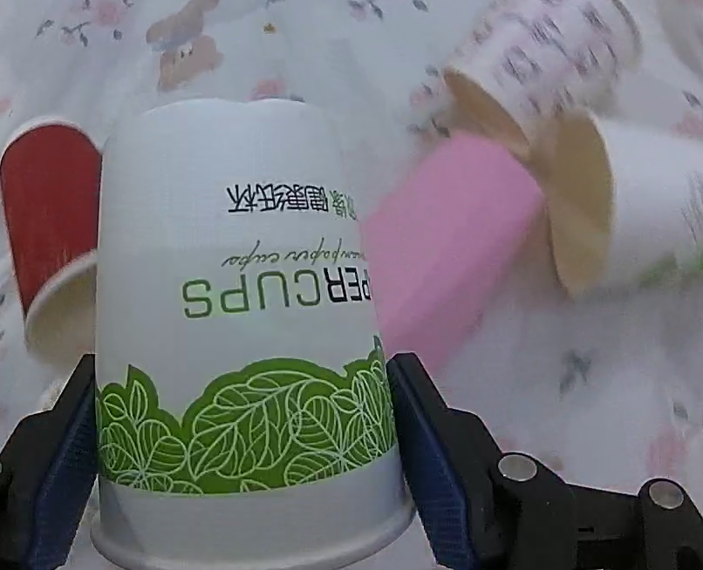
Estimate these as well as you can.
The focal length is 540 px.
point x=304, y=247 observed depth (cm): 9.0
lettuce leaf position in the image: Not in frame.
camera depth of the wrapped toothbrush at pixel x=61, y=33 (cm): Not in this picture.
